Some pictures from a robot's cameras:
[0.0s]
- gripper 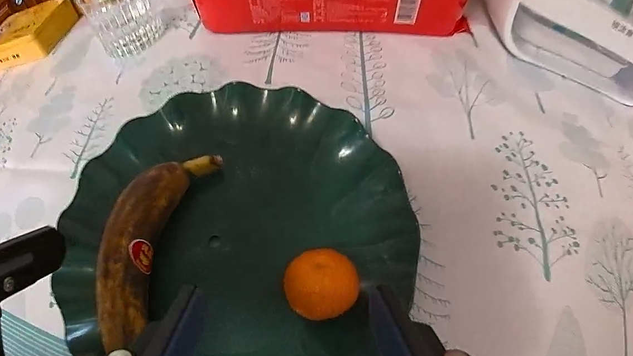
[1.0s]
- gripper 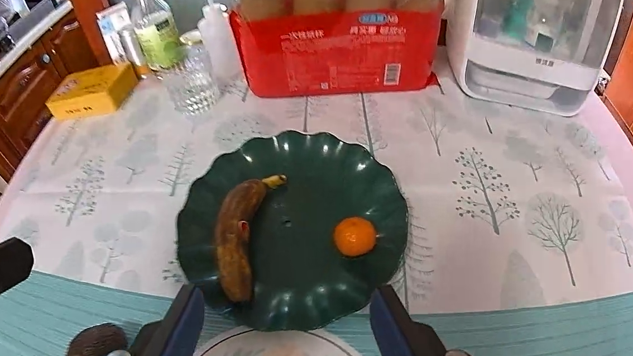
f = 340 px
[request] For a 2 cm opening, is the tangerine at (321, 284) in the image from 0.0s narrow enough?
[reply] Nope
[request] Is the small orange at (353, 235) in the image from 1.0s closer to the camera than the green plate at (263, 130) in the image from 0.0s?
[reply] Nope
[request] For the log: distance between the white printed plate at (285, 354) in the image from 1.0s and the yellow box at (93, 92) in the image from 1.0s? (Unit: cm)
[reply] Roughly 54.8 cm
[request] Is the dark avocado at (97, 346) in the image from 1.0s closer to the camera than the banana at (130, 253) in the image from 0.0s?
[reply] Nope
